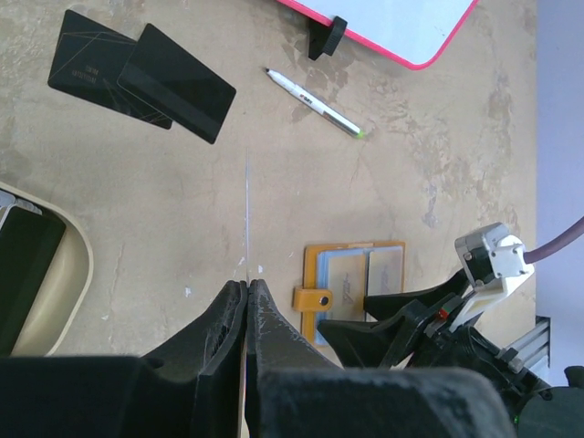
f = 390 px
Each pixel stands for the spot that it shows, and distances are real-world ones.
The vector from the spot at pixel (257, 69) to the spot at pixel (532, 124) has a length of 596 mm.
From where the picture was taken, the spot at pixel (257, 69) is about 341 mm away.
Between the spot at pixel (532, 124) and the spot at pixel (100, 244), the one that comes first in depth is the spot at pixel (100, 244).
The range from the camera to the spot at pixel (158, 157) is 287 mm.
When the spot at pixel (207, 294) and the spot at pixel (395, 161) are compared by distance to the camera, the closer is the spot at pixel (207, 294).
Taking depth into account, the spot at pixel (207, 294) and the spot at pixel (100, 244) are 94 mm apart.
The distance between the lens and the spot at pixel (349, 21) is 350 mm.
